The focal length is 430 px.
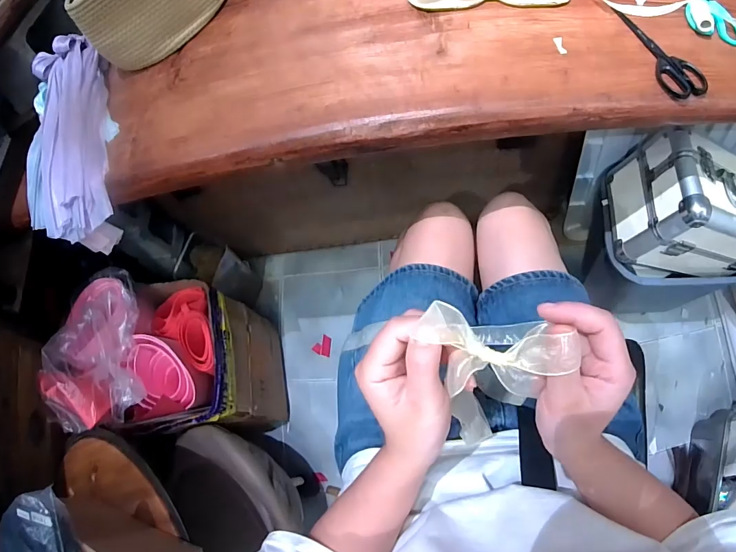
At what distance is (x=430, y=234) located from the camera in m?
0.587

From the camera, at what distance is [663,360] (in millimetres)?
910

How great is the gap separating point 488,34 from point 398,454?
444 millimetres

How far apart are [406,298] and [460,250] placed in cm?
11.5

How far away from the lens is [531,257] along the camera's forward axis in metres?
0.546

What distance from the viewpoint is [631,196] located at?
614 millimetres

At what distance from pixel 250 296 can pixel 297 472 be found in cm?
52.2

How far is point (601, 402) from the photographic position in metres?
0.235

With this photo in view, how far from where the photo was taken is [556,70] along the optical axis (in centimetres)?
38.3

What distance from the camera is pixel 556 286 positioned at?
50.9cm

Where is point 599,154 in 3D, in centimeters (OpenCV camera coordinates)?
(44.8, -23.5, 71.7)

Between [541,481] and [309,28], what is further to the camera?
[309,28]

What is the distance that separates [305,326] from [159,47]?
809mm

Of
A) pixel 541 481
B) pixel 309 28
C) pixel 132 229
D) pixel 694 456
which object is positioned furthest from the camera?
pixel 132 229

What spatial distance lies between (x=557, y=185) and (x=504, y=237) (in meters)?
0.443

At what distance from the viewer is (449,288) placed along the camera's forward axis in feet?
1.797

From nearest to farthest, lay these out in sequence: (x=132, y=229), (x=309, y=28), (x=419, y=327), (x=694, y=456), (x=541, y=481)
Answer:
(x=419, y=327) < (x=541, y=481) < (x=309, y=28) < (x=694, y=456) < (x=132, y=229)

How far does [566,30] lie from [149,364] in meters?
1.063

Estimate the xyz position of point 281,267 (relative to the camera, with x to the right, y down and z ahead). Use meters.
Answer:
(-0.264, -0.021, 1.269)

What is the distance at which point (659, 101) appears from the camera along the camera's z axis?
347mm

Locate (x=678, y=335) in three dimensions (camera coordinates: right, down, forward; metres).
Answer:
(0.825, 0.193, 0.927)

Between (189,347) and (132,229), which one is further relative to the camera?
(132,229)

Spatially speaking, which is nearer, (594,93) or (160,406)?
(594,93)
